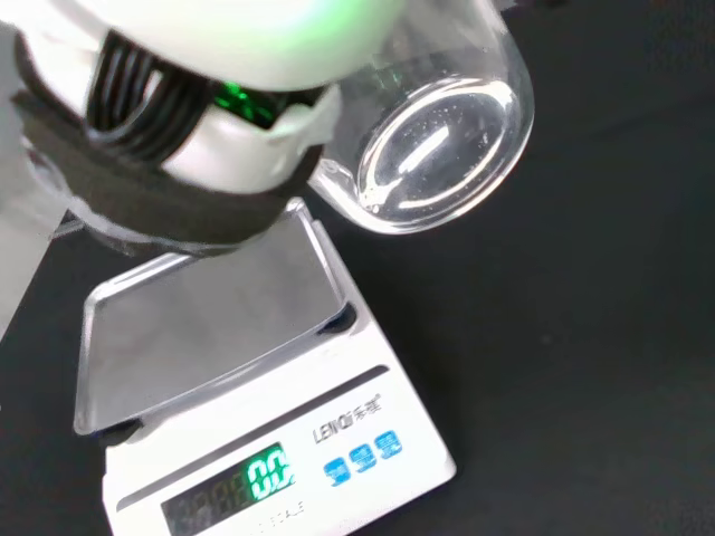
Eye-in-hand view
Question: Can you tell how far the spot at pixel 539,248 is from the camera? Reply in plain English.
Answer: Around 50.8 centimeters.

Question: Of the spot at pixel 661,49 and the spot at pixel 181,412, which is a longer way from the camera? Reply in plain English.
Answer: My answer is the spot at pixel 661,49.

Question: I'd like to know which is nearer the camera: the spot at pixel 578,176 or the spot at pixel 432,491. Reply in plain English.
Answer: Closer: the spot at pixel 432,491

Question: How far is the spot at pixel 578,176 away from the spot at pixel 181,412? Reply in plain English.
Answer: Around 35.4 centimeters, point to point.

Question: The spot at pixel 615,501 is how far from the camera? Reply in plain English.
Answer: 35.1 centimeters or so.

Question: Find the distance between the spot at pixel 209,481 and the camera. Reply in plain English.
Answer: 39.2 centimeters, roughly.

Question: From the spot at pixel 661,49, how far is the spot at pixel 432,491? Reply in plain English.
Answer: approx 48.8 centimeters

